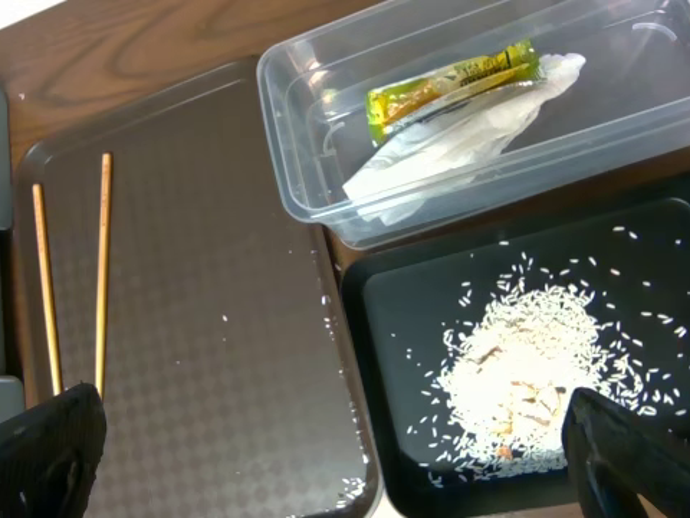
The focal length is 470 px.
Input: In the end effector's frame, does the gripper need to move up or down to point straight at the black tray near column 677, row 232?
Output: down
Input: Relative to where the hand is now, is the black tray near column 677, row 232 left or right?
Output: right
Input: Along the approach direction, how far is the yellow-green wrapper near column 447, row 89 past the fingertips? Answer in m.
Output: 0.311 m
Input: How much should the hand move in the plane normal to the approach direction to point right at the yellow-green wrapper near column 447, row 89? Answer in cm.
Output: right: 9.1 cm; up: 3.9 cm
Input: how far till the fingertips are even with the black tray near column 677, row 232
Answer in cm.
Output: 23.8 cm
